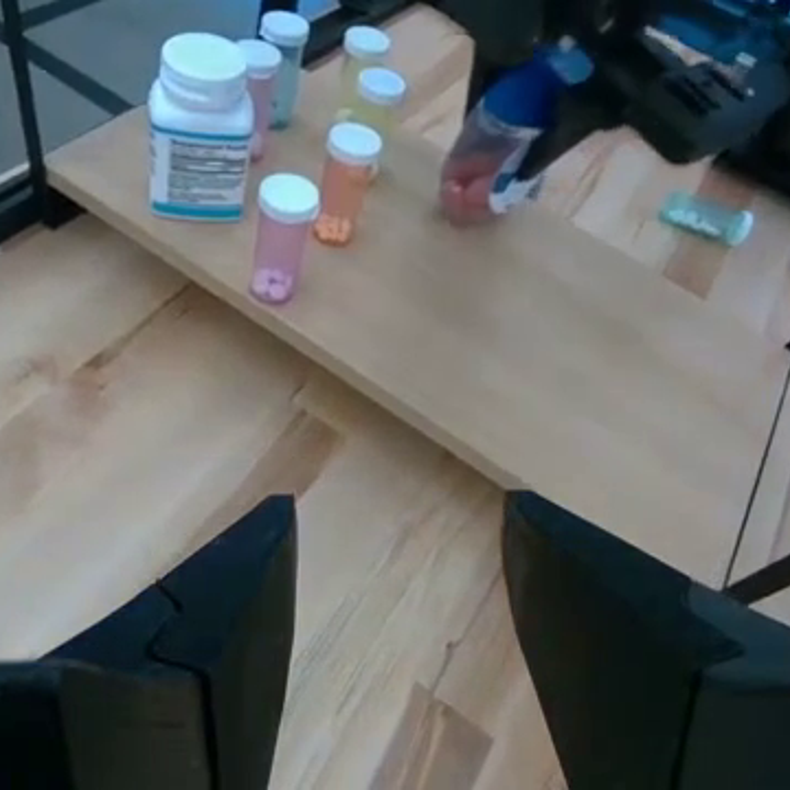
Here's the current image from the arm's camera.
Query: Side offset from my fingertips to the larger white bottle at (198,128)? In cm, please. No need to be exact.
Result: Left by 7 cm.
Query: how far ahead of the gripper tips is the larger white bottle at (198,128) along its axis
In cm, please. No need to be exact.
Result: 26 cm.
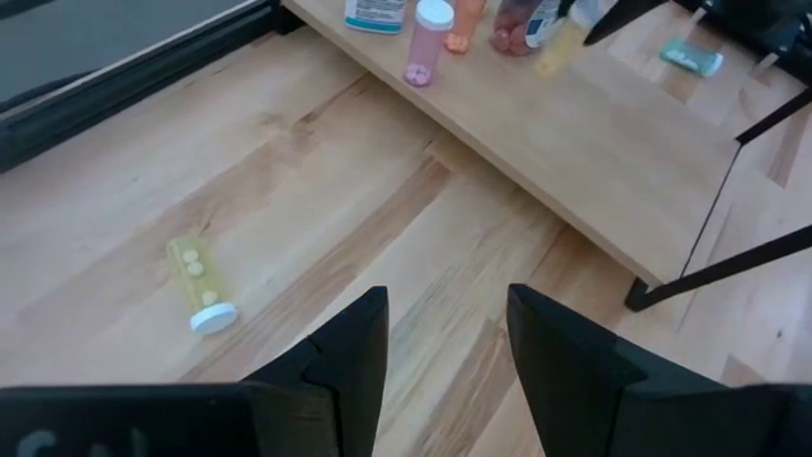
Query: Side offset from my fingertips to the yellow bottle at (198,286)? In cm, please. No need to be exact.
Result: Left by 15 cm.
Query: how far ahead of the gripper tips is the yellow bottle at (198,286) along its axis
In cm, please. No need to be exact.
Result: 14 cm.
